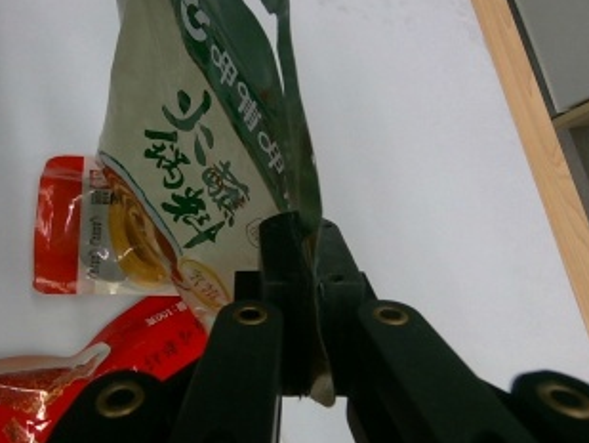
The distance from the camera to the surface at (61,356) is 21.8 cm.
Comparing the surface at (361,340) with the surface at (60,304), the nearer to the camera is the surface at (361,340).
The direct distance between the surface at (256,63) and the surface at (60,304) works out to 19.8 cm.
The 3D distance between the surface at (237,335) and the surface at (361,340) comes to 2.1 cm.
